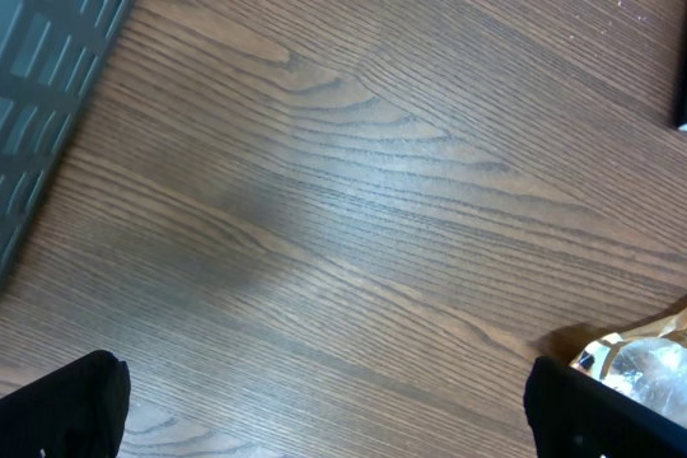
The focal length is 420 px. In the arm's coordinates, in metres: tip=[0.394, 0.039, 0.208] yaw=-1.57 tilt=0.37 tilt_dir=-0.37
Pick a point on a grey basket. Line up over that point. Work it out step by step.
Grey basket: at (10, 55)
Spot straight below the gripper: (277, 241)
Error right in the picture ~ -0.108 m
Error up in the picture ~ 0.091 m
Picture right, in the arm's axes = (cos(yaw), sin(yaw)) = (cos(-1.57), sin(-1.57)) = (0.001, -1.000)
Picture up, in the arm's axes = (-sin(yaw), cos(yaw)) = (1.000, 0.001)
Move = error right * picture right + error up * picture up = -0.108 * (0.001, -1.000) + 0.091 * (1.000, 0.001) = (0.091, 0.108) m
New position = tip + move = (0.394, 0.039) + (0.091, 0.108) = (0.485, 0.147) m
Length of the move = sqrt(0.091**2 + 0.108**2) = 0.141 m
Already lined up (within 0.02 m)? 0.141 >= 0.02, so no
